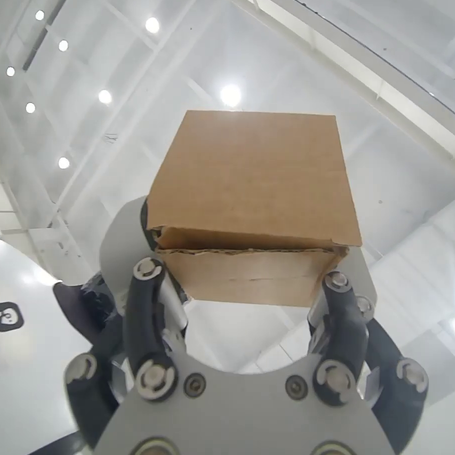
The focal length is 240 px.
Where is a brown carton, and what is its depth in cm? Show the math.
Pixel: (251, 211)
Edge pixels: (148, 201), (355, 213)
Size in pixels = √((355 - 148)² + (213 - 201)²) = 207 px
True size ≈ 7.8 cm
Depth = focal length · true size / size in pixels = 240 · 7.8 / 207 = 9.0 cm
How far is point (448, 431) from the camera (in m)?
2.564
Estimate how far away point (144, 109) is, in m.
5.220
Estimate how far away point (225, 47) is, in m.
4.767
